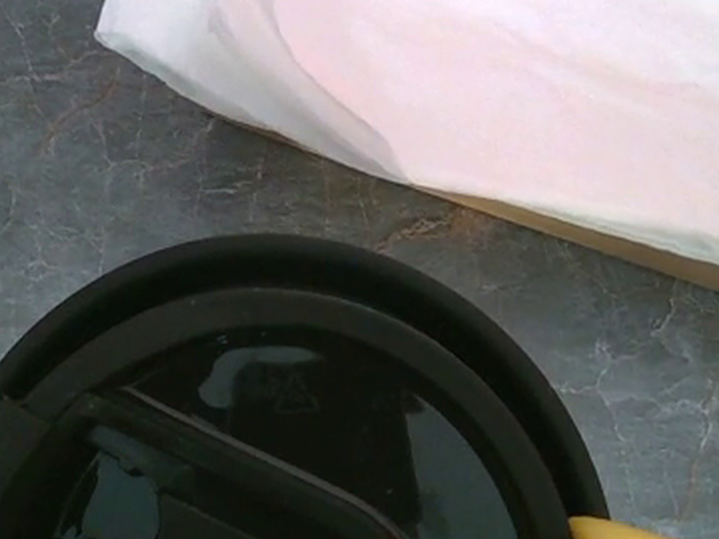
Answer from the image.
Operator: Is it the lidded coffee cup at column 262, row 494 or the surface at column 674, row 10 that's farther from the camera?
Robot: the surface at column 674, row 10
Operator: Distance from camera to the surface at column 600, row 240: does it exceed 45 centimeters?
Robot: no
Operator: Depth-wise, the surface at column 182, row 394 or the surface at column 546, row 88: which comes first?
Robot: the surface at column 182, row 394
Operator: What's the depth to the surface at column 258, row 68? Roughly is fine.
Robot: ~14 centimeters
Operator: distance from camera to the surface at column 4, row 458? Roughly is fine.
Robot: ~8 centimeters
